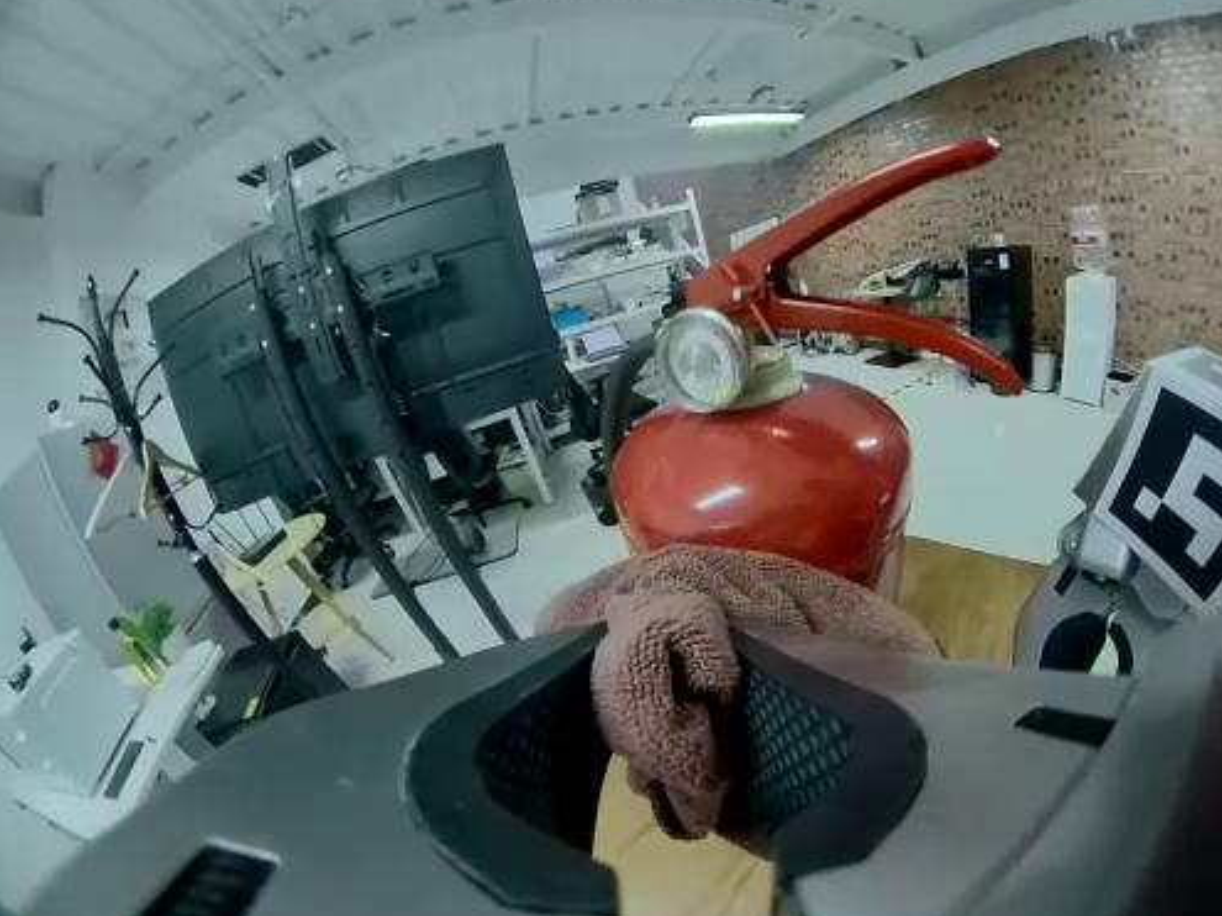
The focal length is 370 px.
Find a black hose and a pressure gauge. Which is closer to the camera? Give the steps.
Black hose: at (615, 391), depth ≈ 19.8 cm
Pressure gauge: at (704, 359), depth ≈ 12.0 cm
Comparison: 12.0 < 19.8
Closer to the camera: pressure gauge
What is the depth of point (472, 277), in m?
0.852
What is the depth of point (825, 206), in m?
0.096
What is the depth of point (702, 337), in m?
0.118
